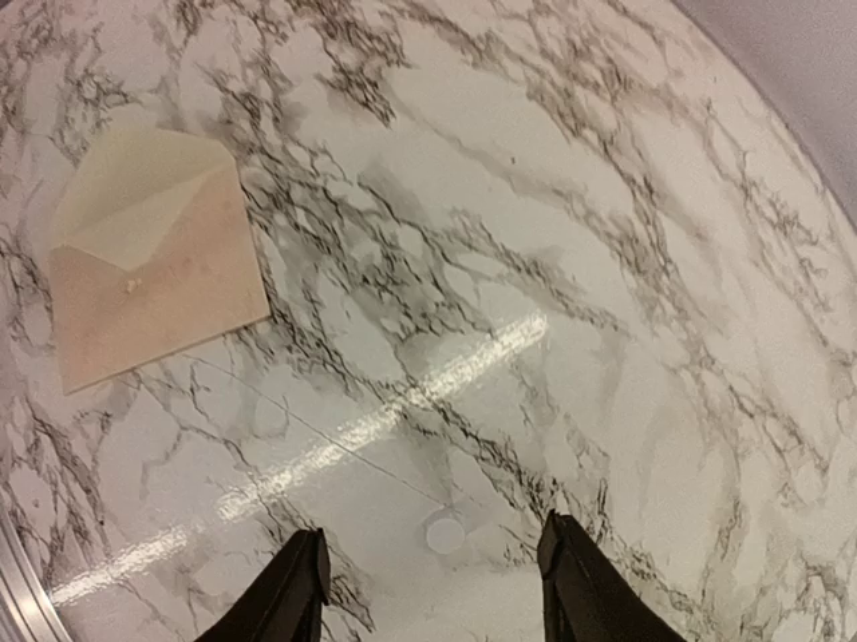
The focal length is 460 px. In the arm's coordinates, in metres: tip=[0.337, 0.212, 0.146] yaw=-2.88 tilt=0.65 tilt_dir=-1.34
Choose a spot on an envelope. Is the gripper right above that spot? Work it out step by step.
Envelope: pixel (153, 266)
Where the gripper would land: (413, 469)
Error right in the image ≈ -0.164 m
Error up in the image ≈ 0.116 m
Image right, in the arm's axes = (cos(yaw), sin(yaw)) = (cos(-2.88), sin(-2.88)) = (-0.966, -0.259)
Image up, in the arm's axes = (-sin(yaw), cos(yaw)) = (0.259, -0.966)
Move = error right × image right + error up × image up = -0.164 × (-0.966, -0.259) + 0.116 × (0.259, -0.966) = (0.188, -0.070) m
New position = tip + move = (0.337, 0.212) + (0.188, -0.070) = (0.525, 0.142) m
Length of the move = √(0.188² + (-0.070)²) = 0.201 m
Lined up (within 0.02 m)? 0.201 ≥ 0.02, so no
